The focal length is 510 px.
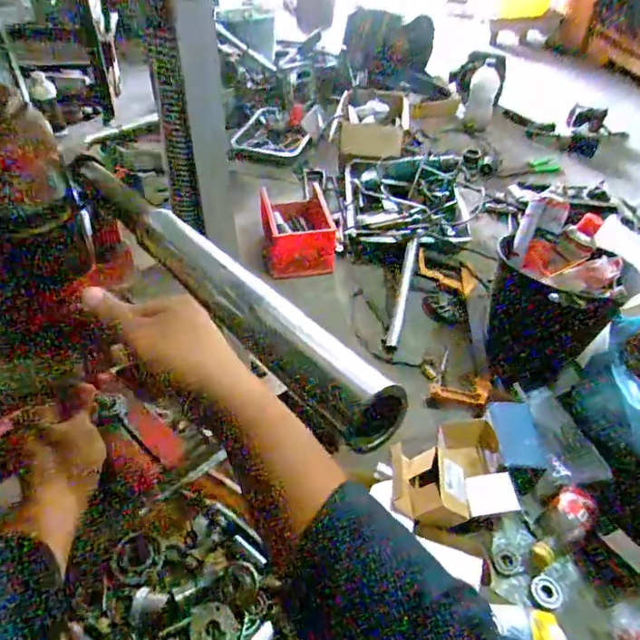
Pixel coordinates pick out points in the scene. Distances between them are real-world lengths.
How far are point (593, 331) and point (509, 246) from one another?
0.246 metres

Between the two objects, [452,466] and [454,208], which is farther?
[454,208]

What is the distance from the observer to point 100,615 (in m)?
0.620

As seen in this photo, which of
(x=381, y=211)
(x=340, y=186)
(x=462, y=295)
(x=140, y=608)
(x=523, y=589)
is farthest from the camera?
(x=340, y=186)

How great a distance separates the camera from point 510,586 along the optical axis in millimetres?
699

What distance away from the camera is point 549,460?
0.833 m

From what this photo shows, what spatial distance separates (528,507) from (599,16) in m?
2.474

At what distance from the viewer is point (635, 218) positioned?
1407mm

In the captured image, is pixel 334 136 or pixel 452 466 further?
pixel 334 136

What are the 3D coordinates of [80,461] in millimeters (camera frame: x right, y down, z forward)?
(-326, 193, 693)

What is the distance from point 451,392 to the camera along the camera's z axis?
0.909 meters

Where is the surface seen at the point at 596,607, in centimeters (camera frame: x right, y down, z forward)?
(36.0, 37.5, 66.4)

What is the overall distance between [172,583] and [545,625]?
0.475 m

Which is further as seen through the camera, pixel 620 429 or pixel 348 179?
pixel 348 179

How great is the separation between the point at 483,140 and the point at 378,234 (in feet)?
2.508

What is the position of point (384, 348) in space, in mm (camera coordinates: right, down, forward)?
(126, 56, 993)

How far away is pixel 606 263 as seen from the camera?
0.856m

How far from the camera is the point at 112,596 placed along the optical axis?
635mm

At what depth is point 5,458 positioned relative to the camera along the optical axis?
0.647m

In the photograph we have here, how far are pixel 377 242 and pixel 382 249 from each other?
0.023m

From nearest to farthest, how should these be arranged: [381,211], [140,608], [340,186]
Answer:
[140,608] < [381,211] < [340,186]

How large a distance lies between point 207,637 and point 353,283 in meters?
0.736

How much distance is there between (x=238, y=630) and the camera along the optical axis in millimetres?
634
